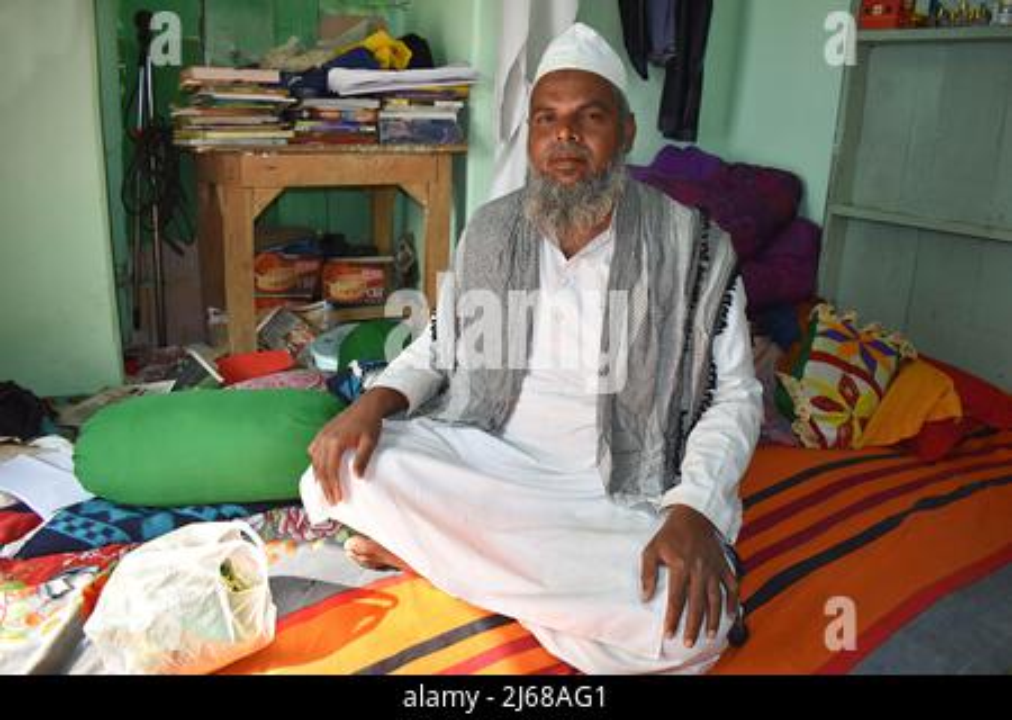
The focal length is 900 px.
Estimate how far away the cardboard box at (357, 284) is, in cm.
333.8
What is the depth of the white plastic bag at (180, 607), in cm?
141.6
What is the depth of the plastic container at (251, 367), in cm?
267.0
